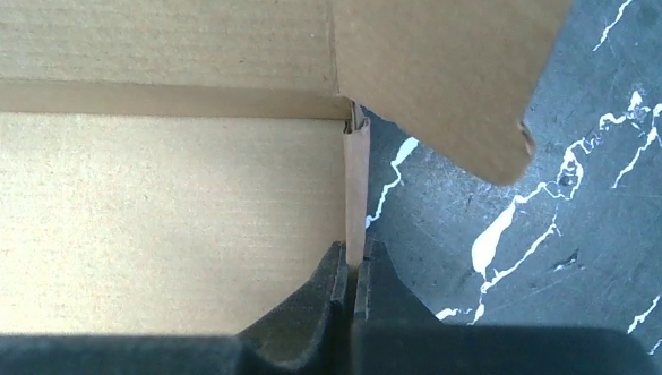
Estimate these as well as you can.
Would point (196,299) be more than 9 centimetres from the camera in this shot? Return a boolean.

true

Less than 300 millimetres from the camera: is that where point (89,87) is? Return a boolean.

true

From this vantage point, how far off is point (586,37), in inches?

Its depth is about 6.4 inches.

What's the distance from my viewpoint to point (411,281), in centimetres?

Maybe 17.5 centimetres.

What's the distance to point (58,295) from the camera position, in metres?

Point (58,295) sits about 0.180 metres away.

